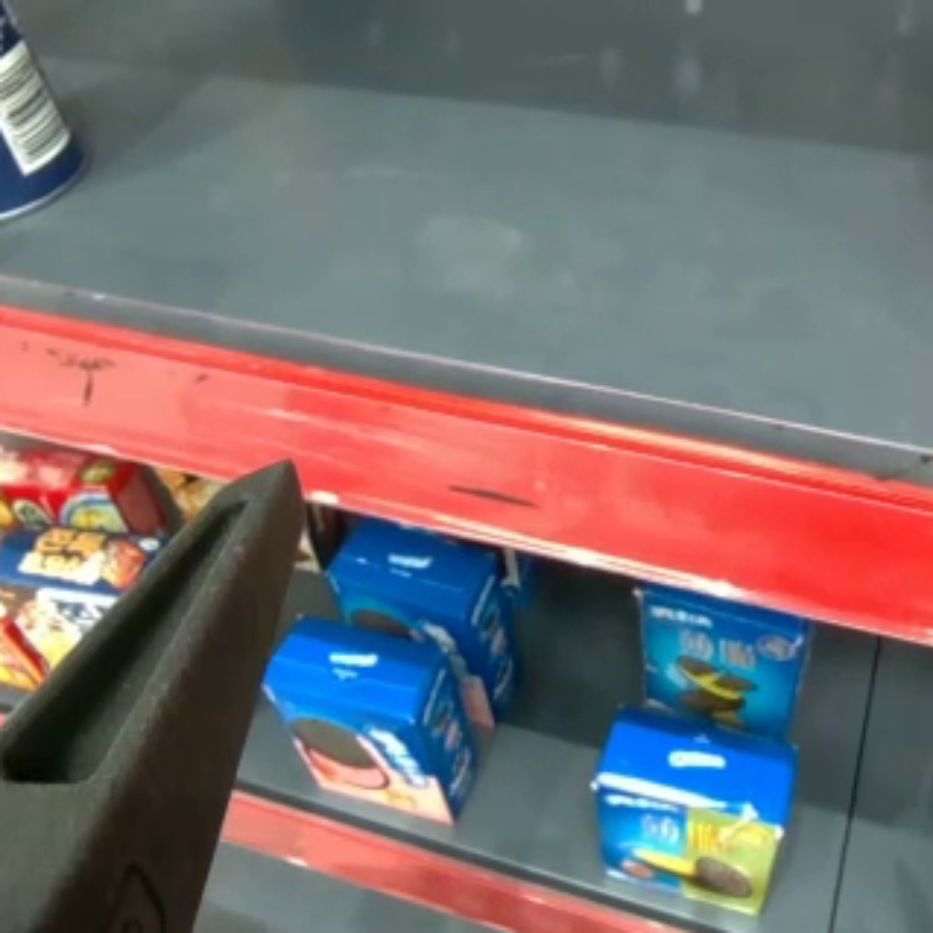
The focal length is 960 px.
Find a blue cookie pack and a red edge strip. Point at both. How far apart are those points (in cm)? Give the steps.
Blue cookie pack: at (691, 785), depth ~ 49.9 cm
Red edge strip: at (557, 919), depth ~ 61.3 cm
Gap across the image ~ 14.0 cm
Depth gap = 61.3 - 49.9 = 11.4 cm
Total distance = sqrt(gap across the image**2 + depth gap**2) = sqrt(14.0**2 + 11.4**2) = 18.1 cm
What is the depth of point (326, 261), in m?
0.306
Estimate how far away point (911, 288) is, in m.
0.279
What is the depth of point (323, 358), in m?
0.284
